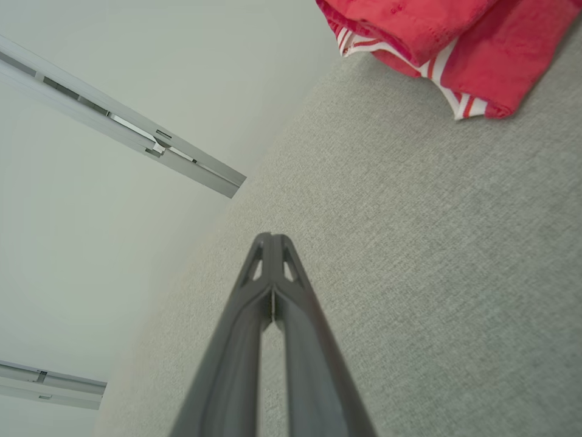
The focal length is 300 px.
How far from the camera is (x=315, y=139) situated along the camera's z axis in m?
0.308

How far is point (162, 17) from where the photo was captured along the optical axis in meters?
0.552

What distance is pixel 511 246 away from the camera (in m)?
0.139

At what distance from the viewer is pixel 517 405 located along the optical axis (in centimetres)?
11.7

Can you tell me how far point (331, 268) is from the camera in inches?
8.35

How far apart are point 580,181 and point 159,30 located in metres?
0.674

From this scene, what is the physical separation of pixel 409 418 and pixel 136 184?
741 millimetres

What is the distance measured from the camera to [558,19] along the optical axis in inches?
5.79

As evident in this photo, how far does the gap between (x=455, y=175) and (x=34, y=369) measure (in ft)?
4.550

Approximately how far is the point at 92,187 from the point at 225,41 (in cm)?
46.2

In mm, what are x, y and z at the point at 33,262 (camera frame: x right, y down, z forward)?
(-701, 120, 747)

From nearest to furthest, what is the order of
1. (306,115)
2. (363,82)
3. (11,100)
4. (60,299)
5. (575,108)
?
(575,108) < (363,82) < (306,115) < (11,100) < (60,299)

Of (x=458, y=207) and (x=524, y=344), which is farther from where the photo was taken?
(x=458, y=207)

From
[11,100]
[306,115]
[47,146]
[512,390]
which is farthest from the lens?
[47,146]

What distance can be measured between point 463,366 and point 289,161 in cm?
24.8

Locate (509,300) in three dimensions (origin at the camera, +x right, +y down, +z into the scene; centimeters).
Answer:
(9.1, 3.4, 13.2)

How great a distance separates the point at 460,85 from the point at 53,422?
4.984 feet

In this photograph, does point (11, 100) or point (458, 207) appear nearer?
point (458, 207)

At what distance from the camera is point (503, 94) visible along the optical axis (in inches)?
6.15

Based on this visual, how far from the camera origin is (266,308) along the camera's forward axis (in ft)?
0.255

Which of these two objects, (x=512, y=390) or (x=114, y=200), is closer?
(x=512, y=390)

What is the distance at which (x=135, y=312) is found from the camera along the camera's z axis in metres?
0.934

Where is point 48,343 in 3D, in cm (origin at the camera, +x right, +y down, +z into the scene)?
(-80.7, 41.9, 91.6)
